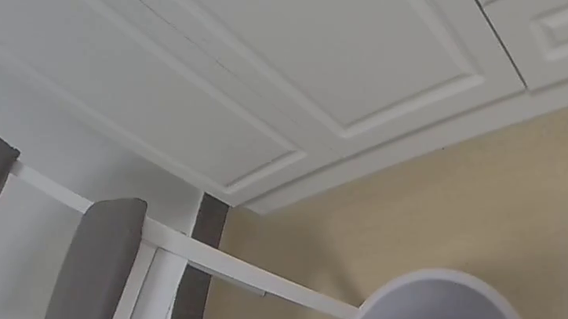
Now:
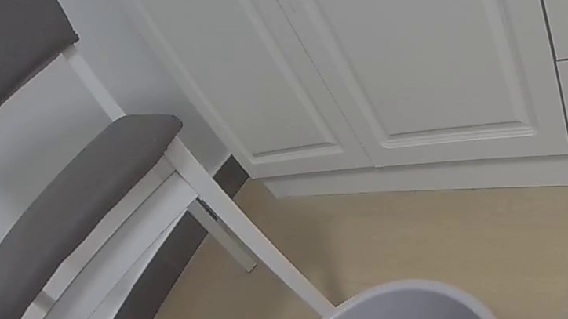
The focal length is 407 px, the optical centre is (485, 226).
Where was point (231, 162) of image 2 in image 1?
[208, 200]
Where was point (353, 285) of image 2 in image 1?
[359, 279]
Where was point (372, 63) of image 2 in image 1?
[303, 65]
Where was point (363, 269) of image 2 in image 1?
[363, 258]
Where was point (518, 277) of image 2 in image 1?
[510, 223]
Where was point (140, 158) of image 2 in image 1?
[122, 251]
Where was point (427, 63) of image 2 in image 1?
[356, 47]
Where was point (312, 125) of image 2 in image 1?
[270, 141]
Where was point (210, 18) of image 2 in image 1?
[134, 79]
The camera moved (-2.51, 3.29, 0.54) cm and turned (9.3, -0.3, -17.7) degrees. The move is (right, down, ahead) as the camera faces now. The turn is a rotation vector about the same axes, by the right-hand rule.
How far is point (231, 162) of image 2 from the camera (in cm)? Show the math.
Same point in image 1: (208, 200)
Lens distortion: too large to triangulate
Estimated depth: about 110.2 cm
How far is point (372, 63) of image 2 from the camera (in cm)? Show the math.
Same point in image 1: (303, 65)
Lens distortion: too large to triangulate
Estimated depth: about 61.8 cm
